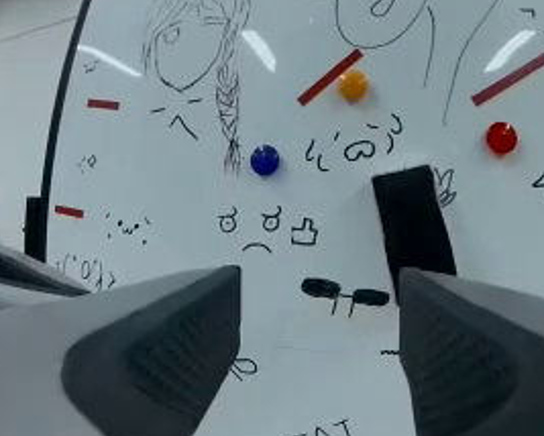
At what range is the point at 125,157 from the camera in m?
0.362

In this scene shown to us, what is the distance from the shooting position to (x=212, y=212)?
0.327 meters

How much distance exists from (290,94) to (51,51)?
7.378ft

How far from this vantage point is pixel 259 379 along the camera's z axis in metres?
0.328

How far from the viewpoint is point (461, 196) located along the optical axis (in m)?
0.248

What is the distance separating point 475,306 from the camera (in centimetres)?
6.9

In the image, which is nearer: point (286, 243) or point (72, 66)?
point (286, 243)

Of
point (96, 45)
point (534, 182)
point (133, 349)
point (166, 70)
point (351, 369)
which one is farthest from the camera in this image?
point (96, 45)

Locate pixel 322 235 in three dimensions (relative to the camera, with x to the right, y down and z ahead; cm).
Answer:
(4.7, 1.7, 29.2)

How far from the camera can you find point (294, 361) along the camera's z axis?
313 mm

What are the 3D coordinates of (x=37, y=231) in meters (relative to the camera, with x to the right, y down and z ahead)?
(-0.345, 0.039, 0.422)

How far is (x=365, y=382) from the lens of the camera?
292 mm

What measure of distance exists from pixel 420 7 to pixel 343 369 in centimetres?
37.2

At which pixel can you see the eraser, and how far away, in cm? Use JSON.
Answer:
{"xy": [414, 219], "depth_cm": 23.3}

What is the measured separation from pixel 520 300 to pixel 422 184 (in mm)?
181

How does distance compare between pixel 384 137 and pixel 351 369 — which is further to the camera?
pixel 351 369

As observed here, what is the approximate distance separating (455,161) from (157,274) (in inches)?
13.06

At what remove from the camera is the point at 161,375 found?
0.239 ft
